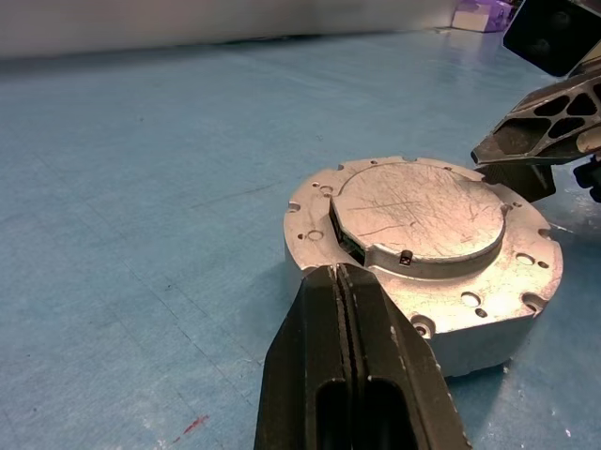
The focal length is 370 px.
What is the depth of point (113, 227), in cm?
18.2
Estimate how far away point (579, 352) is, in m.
0.14
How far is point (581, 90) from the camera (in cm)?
12.7
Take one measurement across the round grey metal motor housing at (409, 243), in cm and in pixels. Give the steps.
Actual size: about 8.9 cm
Endpoints: (302, 184), (537, 315)
Size in the image = sqrt((537 - 302)^2 + (315 - 184)^2) = 269 px
